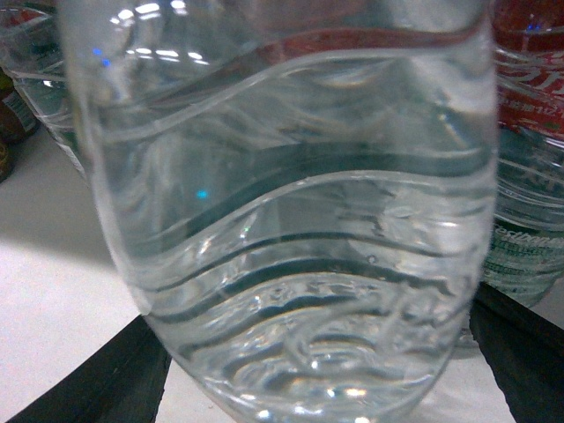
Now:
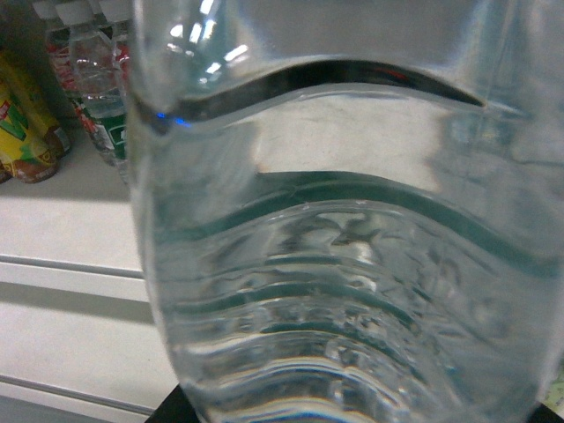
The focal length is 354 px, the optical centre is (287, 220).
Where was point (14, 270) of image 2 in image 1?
out of view
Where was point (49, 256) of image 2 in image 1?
out of view
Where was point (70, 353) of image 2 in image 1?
out of view
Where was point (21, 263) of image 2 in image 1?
out of view
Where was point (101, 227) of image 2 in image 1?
[72, 334]
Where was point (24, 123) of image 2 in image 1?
out of view
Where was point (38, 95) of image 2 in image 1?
out of view
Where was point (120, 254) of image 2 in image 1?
out of view
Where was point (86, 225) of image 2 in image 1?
[43, 319]
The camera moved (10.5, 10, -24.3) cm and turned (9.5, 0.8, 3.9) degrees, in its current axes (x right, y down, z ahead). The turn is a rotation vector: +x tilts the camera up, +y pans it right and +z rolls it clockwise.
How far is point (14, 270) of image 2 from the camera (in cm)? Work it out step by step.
Same point in image 1: out of view, so can't triangulate
Estimated depth ≈ 41.3 cm
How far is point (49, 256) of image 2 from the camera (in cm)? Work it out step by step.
Same point in image 1: out of view, so can't triangulate
Estimated depth ≈ 40.5 cm
